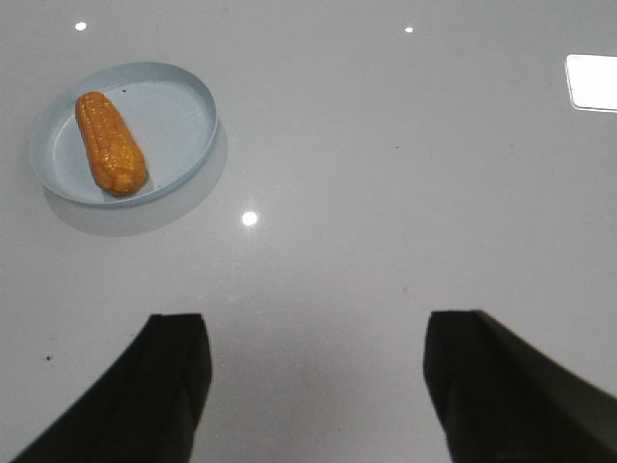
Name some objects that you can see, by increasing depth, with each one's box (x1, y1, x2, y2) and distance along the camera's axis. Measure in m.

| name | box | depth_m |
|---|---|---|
| orange sausage-shaped toy | [75, 92, 148, 197] | 0.420 |
| light blue plate | [30, 62, 217, 207] | 0.504 |

